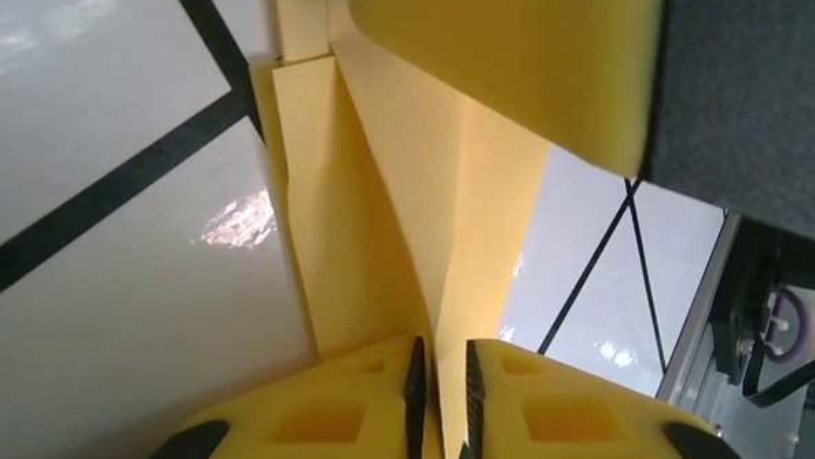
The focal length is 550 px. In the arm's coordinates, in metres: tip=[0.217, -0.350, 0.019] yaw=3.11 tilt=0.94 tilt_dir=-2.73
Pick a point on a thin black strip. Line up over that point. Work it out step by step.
Thin black strip: pixel (52, 231)
Going straight down, the gripper lands at: (420, 353)
Error right in the image ≈ -0.053 m
Error up in the image ≈ 0.030 m
Image right, in the arm's axes = (cos(yaw), sin(yaw)) = (cos(3.11), sin(3.11)) = (-1.000, 0.032)
Image up, in the arm's axes = (-sin(yaw), cos(yaw)) = (-0.032, -1.000)
Move = error right × image right + error up × image up = -0.053 × (-1.000, 0.032) + 0.030 × (-0.032, -1.000) = (0.052, -0.032) m
Target = tip + move = (0.217, -0.350) + (0.052, -0.032) = (0.269, -0.382) m
Length of the move = √(0.052² + (-0.032)²) = 0.061 m
Lined up to begin with (within 0.02 m)? 0.061 ≥ 0.02, so no
